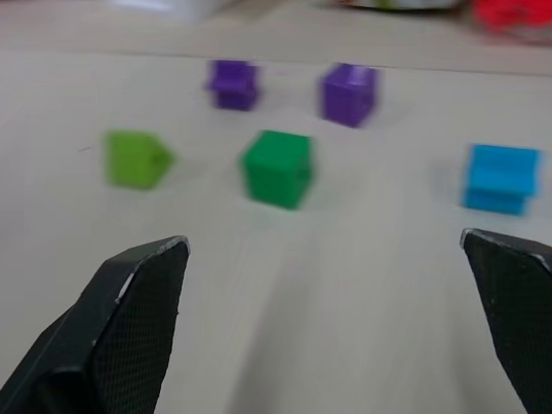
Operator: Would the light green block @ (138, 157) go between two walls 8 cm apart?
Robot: Yep
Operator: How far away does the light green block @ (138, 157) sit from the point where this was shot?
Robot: Approx. 23.0 cm
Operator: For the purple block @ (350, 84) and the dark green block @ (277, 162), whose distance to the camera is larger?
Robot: The purple block
